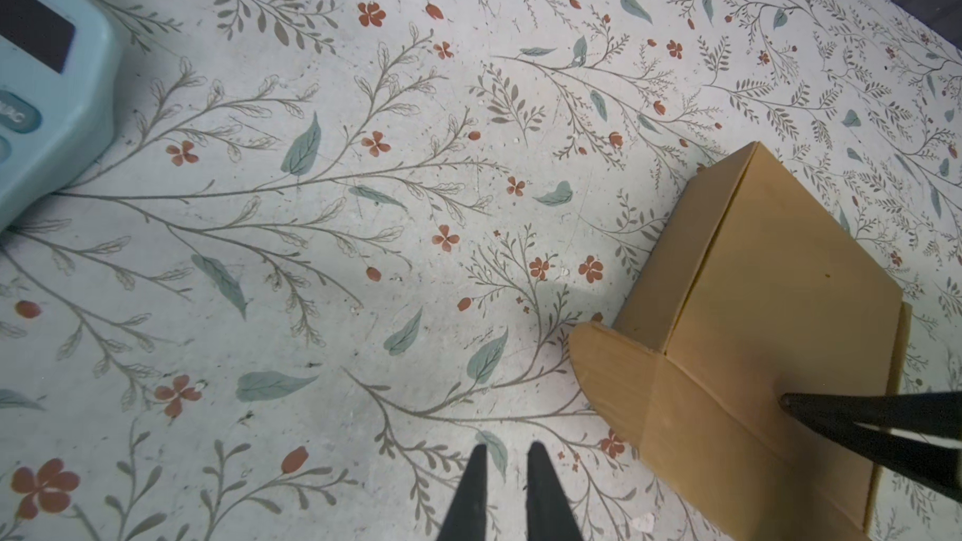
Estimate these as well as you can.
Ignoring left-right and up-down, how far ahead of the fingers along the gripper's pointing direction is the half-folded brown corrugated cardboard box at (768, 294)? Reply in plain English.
Roughly 10.1 centimetres ahead of the tips.
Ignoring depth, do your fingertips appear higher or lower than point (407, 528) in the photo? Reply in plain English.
The fingertips are higher in the photo.
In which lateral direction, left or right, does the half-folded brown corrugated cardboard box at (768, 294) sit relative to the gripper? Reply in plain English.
Going by the photo, right.
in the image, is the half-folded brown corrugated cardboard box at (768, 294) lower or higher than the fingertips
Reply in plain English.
In the image, the half-folded brown corrugated cardboard box at (768, 294) appears higher than the fingertips.
